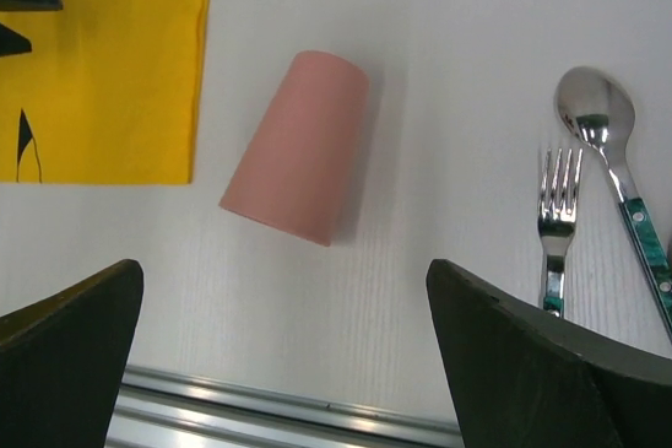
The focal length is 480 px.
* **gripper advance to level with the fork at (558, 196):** 5.2 in.
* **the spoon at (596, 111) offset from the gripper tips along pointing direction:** 6.7 in.
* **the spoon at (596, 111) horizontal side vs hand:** Right.
